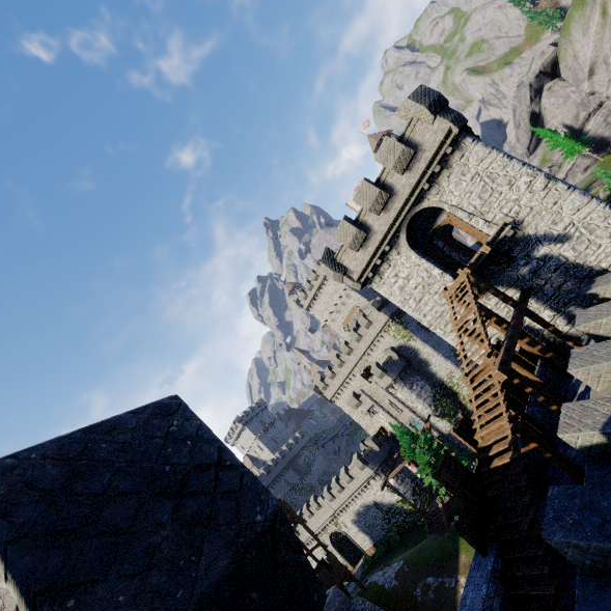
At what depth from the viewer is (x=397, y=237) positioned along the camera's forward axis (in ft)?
66.2

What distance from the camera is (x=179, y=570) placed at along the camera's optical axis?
5.41 ft

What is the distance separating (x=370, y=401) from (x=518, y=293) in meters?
36.5

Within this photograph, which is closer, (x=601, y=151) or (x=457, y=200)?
(x=457, y=200)

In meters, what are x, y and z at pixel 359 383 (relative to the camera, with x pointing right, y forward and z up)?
(9.03, 55.58, -13.00)

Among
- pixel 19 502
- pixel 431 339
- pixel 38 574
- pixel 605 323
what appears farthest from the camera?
pixel 431 339

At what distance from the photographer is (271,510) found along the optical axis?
225cm

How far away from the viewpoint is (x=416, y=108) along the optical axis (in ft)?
56.7

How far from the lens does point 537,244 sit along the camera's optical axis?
16.7m

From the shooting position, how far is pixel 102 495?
1.74 meters

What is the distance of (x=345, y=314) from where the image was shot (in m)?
66.1

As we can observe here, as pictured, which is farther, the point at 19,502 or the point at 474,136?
the point at 474,136

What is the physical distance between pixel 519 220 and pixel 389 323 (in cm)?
3416

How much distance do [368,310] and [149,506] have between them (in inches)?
2472

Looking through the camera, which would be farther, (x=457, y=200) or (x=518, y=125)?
(x=518, y=125)

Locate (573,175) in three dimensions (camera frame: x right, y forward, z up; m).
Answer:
(52.91, 66.15, 25.66)

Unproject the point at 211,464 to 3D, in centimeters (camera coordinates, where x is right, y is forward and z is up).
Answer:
(-65, 229, -110)

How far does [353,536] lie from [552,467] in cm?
5360

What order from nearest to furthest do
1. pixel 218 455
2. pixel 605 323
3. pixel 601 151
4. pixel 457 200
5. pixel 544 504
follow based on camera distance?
pixel 218 455 → pixel 544 504 → pixel 605 323 → pixel 457 200 → pixel 601 151

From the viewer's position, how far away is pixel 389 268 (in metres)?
20.9

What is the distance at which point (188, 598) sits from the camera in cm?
157

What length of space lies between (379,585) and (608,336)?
35.7 m

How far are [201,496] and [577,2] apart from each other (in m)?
86.1
